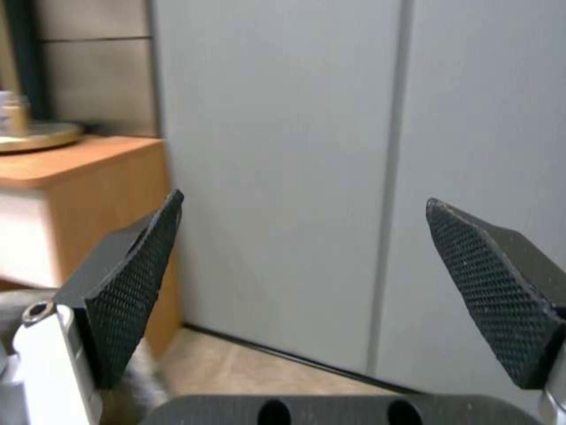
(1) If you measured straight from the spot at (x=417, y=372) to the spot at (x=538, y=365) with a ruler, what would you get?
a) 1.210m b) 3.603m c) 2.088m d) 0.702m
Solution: d)
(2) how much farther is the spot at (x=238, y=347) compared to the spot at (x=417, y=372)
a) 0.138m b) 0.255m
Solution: a)
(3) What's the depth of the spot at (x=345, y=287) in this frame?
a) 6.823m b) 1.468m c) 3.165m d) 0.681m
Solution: d)
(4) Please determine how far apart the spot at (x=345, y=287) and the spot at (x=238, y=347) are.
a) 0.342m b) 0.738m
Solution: a)
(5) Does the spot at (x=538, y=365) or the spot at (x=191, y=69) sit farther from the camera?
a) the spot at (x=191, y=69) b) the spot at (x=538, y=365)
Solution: a)
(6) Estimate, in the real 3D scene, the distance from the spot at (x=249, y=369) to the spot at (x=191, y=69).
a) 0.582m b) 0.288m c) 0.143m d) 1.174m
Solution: a)
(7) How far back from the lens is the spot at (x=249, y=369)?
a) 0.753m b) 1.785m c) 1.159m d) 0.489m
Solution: a)
